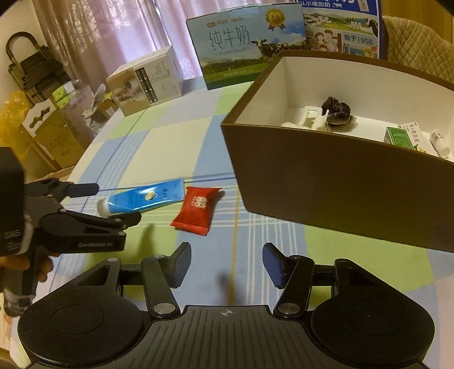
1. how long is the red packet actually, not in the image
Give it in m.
I'd put the red packet at 0.057 m.
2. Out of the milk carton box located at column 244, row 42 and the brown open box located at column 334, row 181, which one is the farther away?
The milk carton box is the more distant one.
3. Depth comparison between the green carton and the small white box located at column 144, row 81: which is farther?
The small white box, by depth.
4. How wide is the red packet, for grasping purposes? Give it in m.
Around 0.038 m, I'd say.
